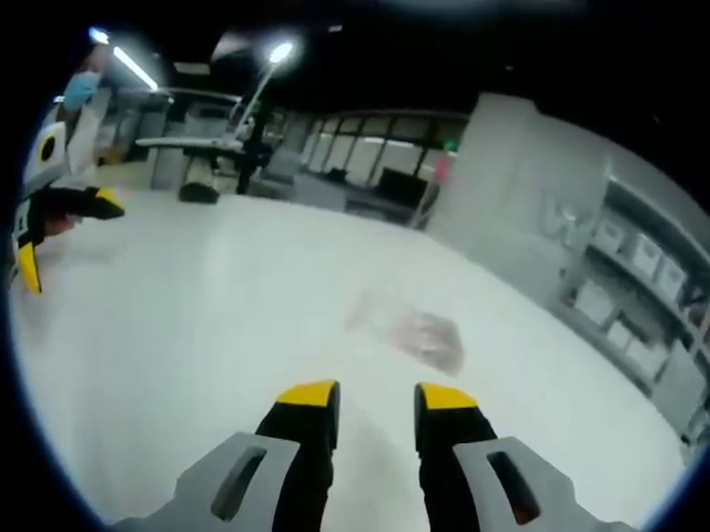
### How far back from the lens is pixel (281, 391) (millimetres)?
130 mm.

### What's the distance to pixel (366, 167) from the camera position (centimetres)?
407.8 cm.

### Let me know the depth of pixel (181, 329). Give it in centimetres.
13.1 cm.

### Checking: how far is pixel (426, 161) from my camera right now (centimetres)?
330.2 cm.

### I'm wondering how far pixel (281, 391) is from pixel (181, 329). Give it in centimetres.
9.2 cm.

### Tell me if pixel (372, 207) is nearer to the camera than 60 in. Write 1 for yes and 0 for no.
0

